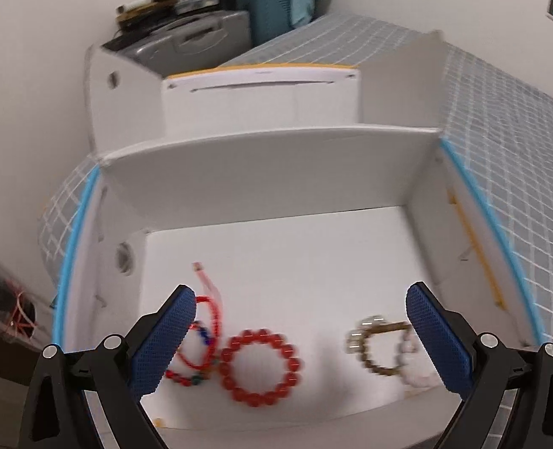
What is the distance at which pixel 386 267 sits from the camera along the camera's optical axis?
262 millimetres

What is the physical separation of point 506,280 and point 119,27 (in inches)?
39.58

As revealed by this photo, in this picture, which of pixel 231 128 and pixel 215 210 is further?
pixel 231 128

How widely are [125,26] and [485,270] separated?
3.061ft

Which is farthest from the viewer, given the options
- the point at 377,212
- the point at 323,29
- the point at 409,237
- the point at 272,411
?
the point at 323,29

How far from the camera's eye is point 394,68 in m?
0.280

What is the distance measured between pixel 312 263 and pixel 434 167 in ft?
0.541

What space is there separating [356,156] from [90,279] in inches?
10.15

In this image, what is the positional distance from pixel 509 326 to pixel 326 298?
0.176 metres

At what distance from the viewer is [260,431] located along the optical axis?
0.177 metres

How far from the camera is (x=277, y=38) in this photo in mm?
731

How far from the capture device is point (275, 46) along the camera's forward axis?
670mm

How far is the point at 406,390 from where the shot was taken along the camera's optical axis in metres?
0.188

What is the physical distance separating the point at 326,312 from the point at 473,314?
0.480ft

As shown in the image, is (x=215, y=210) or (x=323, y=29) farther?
(x=323, y=29)

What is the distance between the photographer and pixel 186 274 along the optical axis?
0.265 meters

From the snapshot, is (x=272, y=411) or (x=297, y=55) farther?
(x=297, y=55)

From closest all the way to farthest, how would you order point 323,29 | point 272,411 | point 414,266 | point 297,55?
point 272,411
point 414,266
point 297,55
point 323,29

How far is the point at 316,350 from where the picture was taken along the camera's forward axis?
219mm

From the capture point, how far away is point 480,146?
41.5cm

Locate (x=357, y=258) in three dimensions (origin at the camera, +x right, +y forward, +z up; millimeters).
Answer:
(87, 270, -37)

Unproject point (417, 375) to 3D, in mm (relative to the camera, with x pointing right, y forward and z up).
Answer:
(132, 195, -148)

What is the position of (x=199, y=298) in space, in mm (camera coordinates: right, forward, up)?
(-78, 248, -74)
